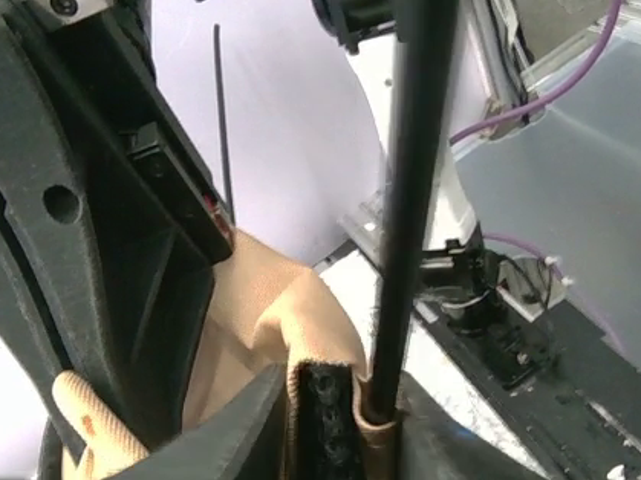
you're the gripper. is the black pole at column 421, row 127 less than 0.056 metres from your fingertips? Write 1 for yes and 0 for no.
0

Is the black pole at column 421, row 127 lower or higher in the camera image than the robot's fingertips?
higher

